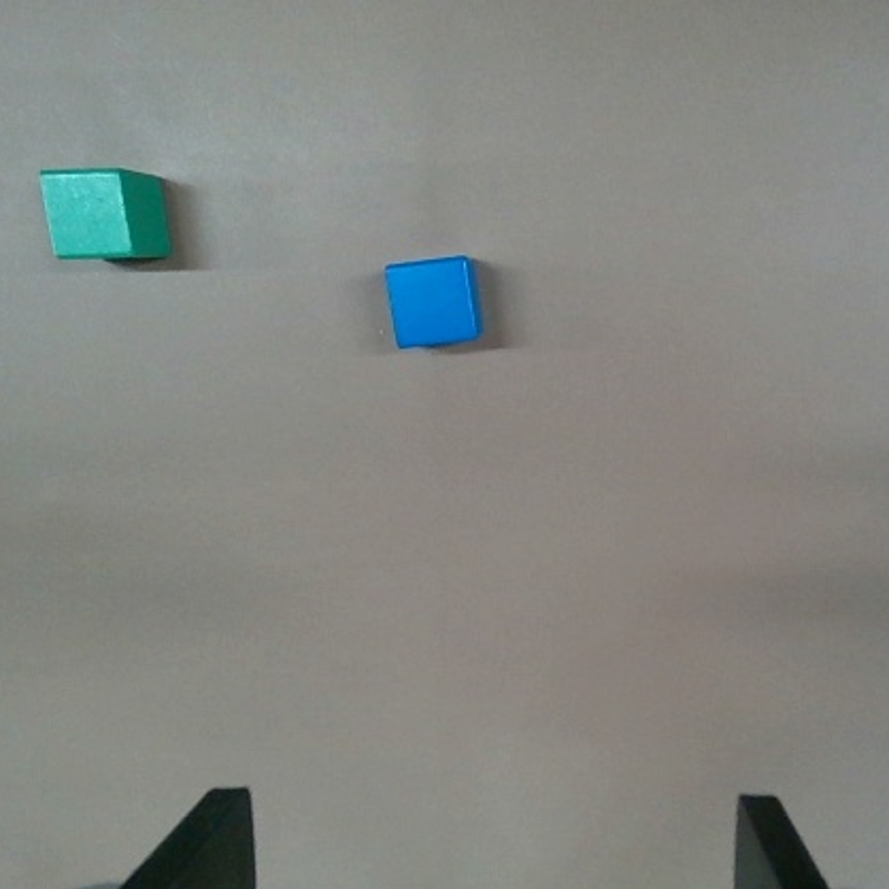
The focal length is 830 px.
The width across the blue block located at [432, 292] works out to 5 centimetres.
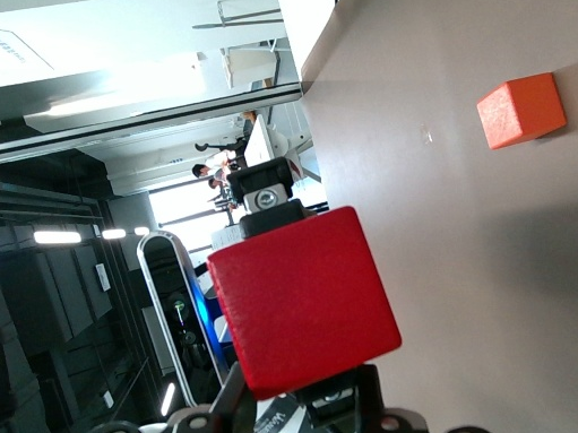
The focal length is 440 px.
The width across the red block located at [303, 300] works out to 6 centimetres.
